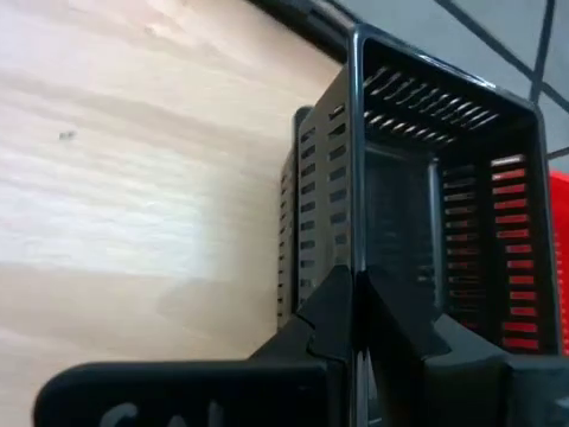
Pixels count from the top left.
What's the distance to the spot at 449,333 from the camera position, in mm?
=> Close to 64 mm.
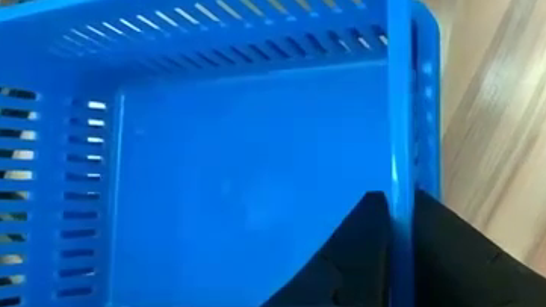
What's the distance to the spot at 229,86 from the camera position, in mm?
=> Close to 197 mm.
